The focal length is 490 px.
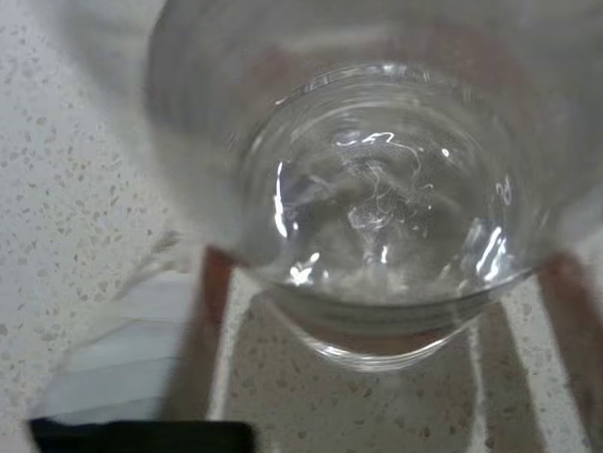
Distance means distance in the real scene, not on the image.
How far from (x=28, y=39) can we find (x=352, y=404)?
0.196 metres

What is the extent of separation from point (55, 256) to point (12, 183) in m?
0.036

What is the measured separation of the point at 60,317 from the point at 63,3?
0.134m

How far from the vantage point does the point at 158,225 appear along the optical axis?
18.1 centimetres

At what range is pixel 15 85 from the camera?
0.204 metres

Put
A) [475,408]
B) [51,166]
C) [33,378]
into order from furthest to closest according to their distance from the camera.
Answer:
1. [51,166]
2. [33,378]
3. [475,408]

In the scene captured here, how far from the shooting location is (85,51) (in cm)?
20.1

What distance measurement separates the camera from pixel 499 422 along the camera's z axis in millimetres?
148

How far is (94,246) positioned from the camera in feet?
0.595

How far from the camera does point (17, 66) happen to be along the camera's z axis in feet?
0.678

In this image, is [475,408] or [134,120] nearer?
[475,408]

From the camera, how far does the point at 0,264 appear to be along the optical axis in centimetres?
18.4

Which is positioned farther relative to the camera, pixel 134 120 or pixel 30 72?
pixel 30 72

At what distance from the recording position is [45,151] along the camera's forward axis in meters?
0.194

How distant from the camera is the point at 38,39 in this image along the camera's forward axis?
20.9cm

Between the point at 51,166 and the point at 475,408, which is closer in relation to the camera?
the point at 475,408

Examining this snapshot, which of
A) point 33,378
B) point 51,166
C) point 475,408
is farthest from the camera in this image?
point 51,166

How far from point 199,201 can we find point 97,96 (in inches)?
2.58

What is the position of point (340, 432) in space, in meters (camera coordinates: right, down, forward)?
(0.013, 0.065, 0.154)

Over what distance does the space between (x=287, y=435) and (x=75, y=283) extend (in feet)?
0.300

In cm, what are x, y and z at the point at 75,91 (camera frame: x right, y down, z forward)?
(-9.1, -5.5, 20.1)

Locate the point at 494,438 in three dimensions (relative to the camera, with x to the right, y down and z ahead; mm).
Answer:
(60, 66, 148)

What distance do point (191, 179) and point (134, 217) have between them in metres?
0.028
